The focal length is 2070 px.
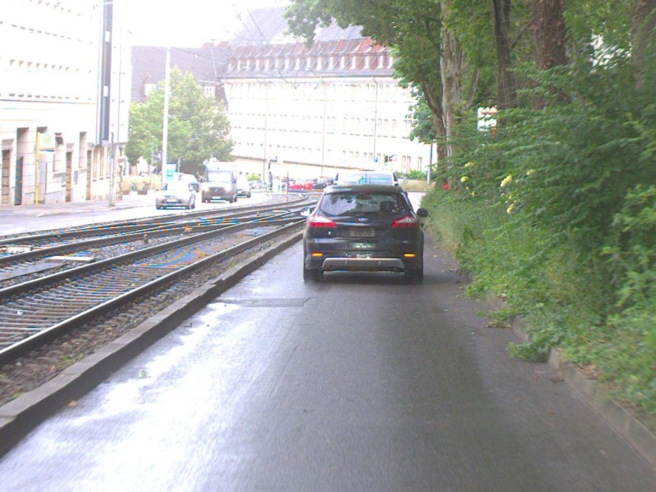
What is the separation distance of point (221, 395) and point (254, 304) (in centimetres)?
1084

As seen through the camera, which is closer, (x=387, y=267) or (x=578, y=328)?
(x=578, y=328)

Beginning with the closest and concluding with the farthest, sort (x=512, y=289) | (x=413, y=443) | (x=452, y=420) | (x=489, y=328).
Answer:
1. (x=413, y=443)
2. (x=452, y=420)
3. (x=489, y=328)
4. (x=512, y=289)

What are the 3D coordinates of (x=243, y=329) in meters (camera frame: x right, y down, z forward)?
(-0.86, 0.85, 21.31)

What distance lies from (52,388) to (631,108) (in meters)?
6.78

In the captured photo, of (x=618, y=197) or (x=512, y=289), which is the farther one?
(x=512, y=289)

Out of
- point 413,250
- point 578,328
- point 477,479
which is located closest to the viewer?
point 477,479

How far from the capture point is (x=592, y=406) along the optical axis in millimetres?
14228

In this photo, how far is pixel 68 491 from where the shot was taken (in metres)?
10.4

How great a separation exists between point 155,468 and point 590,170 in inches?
335

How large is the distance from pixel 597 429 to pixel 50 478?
148 inches

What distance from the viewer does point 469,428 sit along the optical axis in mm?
12782

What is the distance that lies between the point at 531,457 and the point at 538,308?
1035 cm

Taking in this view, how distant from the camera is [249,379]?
16.2 m

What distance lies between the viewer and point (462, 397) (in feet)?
49.5

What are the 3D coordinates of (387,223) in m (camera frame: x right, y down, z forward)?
(0.86, -0.32, 30.09)

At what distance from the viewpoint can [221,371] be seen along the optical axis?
1661cm

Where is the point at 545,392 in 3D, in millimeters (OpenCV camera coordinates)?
(1594, 1064, 15182)

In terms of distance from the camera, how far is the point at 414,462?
11.4 m

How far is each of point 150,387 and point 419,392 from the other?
77.8 inches

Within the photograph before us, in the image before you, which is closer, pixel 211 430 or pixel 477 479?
pixel 477 479

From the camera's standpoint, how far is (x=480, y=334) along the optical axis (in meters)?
20.0

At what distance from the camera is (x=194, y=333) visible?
68.9ft
